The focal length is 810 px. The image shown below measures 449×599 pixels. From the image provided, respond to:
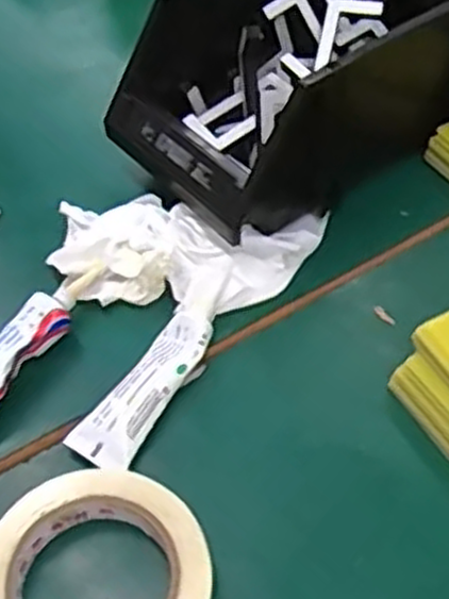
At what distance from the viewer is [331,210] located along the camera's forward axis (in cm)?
57.0

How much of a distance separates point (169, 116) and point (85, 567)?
0.334 m

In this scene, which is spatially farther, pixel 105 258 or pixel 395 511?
pixel 105 258

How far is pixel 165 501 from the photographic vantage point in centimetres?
41.5

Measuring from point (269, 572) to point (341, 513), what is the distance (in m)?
0.051

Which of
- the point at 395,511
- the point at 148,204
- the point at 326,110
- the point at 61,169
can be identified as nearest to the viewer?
the point at 395,511

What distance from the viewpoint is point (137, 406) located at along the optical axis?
457 mm

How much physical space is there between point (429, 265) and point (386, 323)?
0.192ft

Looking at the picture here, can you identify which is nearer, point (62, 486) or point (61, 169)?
point (62, 486)

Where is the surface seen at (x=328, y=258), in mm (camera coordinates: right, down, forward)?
(69, -28, 548)

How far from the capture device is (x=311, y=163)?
531 mm

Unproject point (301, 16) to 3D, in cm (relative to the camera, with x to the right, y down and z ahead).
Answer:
(5.9, -21.7, 61.8)

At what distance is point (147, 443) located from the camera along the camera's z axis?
46.1 cm

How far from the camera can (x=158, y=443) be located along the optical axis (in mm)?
462

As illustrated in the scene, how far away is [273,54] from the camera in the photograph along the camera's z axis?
2.050 feet

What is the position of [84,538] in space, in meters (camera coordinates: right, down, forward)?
(-0.075, 0.127, 0.433)

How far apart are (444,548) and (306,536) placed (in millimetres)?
71

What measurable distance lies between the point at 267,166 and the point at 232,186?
2.5 cm

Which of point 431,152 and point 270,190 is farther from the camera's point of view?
point 431,152

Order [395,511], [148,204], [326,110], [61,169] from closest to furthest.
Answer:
[395,511] < [326,110] < [148,204] < [61,169]

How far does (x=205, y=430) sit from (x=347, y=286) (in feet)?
0.456

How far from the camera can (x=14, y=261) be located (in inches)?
22.25

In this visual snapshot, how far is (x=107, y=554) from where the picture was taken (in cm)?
42.8
